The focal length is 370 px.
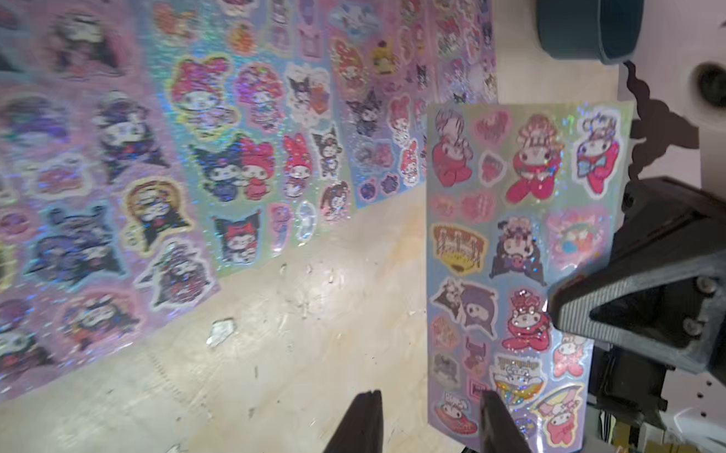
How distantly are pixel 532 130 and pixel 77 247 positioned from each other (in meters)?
0.173

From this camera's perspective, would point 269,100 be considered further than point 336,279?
No

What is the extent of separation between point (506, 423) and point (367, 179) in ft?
0.589

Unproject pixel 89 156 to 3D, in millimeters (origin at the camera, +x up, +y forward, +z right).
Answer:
(25, 152, -98)

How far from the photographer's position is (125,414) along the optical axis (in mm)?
181

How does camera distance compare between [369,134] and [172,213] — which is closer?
[172,213]

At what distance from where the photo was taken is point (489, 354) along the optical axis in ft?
0.545

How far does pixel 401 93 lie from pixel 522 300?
0.494 ft

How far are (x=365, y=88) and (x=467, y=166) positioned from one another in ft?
0.354

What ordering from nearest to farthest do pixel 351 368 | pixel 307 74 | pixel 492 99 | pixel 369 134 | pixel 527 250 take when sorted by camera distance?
pixel 527 250 → pixel 307 74 → pixel 369 134 → pixel 351 368 → pixel 492 99

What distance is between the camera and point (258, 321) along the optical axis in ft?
0.697

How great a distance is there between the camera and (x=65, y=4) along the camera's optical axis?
13.9cm

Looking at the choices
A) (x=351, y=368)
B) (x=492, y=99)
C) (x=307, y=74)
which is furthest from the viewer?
(x=492, y=99)

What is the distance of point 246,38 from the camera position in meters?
0.175

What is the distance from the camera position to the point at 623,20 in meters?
0.387

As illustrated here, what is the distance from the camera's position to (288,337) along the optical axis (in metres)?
0.226

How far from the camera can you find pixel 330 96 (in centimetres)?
21.3

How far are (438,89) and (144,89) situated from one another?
0.188 metres

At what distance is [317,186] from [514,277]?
0.118m

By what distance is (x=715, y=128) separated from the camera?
12.7cm

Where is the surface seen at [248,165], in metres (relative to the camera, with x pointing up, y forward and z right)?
(0.028, 0.189, -0.054)

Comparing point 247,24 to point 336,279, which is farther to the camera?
point 336,279

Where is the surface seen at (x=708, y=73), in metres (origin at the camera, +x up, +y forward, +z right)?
(0.057, 0.124, 0.137)
